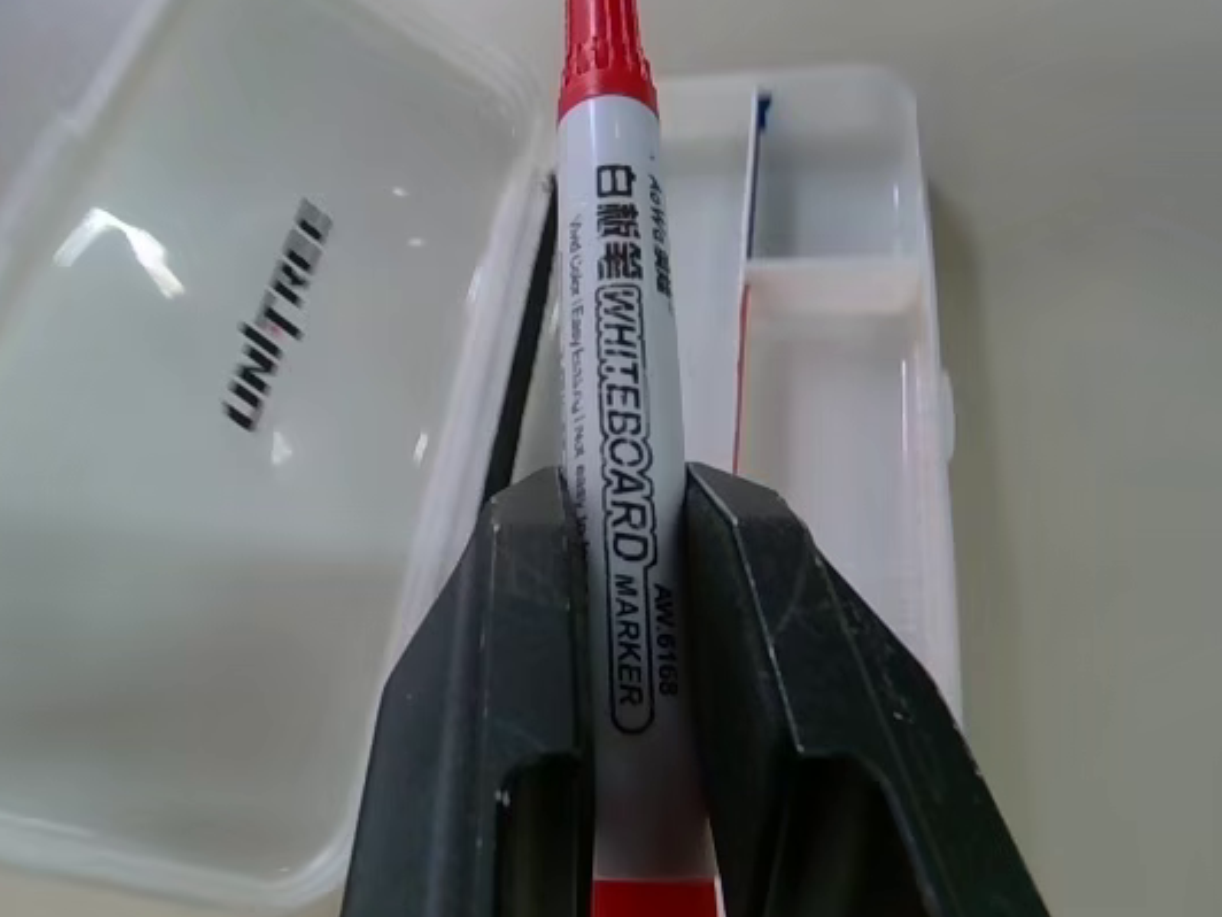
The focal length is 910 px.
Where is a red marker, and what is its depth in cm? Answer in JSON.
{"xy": [619, 325], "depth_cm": 9.8}
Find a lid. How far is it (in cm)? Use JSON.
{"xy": [138, 548], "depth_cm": 14.3}
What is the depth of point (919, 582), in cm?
16.4
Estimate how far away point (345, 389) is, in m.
0.175
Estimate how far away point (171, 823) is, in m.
0.132
